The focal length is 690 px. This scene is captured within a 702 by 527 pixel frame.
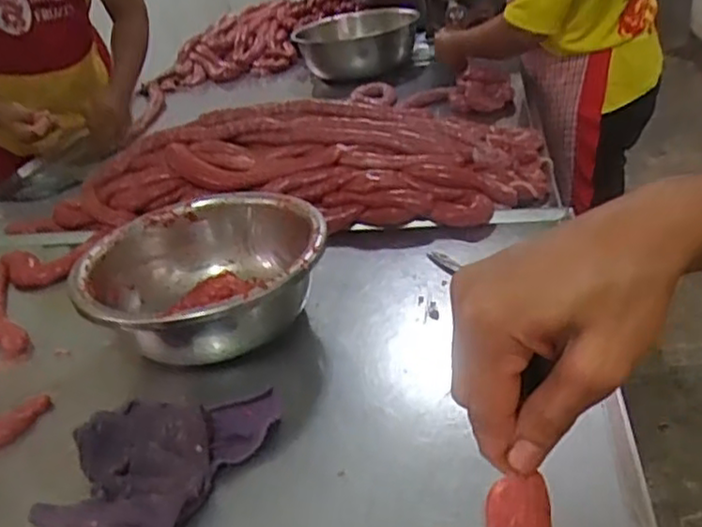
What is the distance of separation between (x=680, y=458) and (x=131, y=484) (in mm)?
1386

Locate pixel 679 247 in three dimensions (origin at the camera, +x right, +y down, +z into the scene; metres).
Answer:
(0.132, -0.006, 0.272)

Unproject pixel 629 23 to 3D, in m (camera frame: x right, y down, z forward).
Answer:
(0.567, -0.487, 1.394)

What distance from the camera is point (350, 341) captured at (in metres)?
0.80

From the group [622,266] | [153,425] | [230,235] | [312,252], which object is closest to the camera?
[622,266]

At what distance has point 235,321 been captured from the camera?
2.441 feet

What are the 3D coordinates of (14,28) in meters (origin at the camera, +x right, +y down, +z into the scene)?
(-0.689, -0.480, 1.453)

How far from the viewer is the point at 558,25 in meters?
1.35

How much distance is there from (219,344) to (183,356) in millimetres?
43

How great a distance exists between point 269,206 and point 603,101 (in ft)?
2.72

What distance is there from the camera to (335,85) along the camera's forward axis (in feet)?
5.92

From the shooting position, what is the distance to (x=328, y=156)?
105.8 cm

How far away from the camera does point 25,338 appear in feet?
2.82

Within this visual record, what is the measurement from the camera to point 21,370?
821 millimetres

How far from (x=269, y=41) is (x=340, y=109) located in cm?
105.0

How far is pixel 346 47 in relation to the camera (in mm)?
1700

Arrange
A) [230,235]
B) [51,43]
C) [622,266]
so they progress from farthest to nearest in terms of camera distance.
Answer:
[51,43] → [230,235] → [622,266]

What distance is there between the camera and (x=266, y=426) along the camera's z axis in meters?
0.66

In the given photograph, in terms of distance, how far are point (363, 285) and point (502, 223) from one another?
0.761 feet

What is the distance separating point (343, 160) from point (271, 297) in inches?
14.88

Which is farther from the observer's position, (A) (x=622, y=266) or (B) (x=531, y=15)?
(B) (x=531, y=15)

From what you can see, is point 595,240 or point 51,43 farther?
point 51,43
